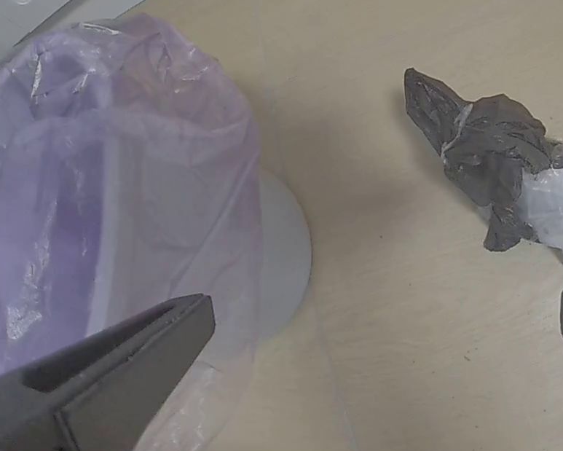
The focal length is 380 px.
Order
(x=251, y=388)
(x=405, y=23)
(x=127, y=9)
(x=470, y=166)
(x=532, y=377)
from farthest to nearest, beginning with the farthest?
(x=127, y=9), (x=251, y=388), (x=405, y=23), (x=532, y=377), (x=470, y=166)

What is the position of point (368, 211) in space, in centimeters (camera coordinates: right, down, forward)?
(8.0, -1.1, 34.9)

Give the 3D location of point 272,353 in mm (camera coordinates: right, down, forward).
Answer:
(-11, 125, 382)

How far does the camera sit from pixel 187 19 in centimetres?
49.2

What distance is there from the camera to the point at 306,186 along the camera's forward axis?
382mm

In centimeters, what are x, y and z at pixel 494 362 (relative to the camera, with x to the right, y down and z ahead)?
(16.8, 12.4, 28.5)

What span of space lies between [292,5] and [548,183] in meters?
0.359

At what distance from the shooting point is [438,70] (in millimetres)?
319

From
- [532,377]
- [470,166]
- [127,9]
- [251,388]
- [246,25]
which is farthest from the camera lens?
[127,9]

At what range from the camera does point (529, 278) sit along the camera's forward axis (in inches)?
10.81

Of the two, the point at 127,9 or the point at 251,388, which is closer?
the point at 251,388

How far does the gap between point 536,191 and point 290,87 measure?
0.920ft

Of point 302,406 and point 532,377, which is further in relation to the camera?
point 302,406

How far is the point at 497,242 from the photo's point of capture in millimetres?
282

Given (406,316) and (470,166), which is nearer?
(470,166)

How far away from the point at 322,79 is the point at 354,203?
140mm

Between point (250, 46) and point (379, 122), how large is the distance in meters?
0.201

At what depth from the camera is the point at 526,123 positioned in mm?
193

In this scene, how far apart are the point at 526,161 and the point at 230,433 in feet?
1.268

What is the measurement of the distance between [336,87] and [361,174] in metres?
0.100

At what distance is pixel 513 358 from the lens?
27.8 cm

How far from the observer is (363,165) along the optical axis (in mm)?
354

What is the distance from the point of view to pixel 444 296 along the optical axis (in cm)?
30.9
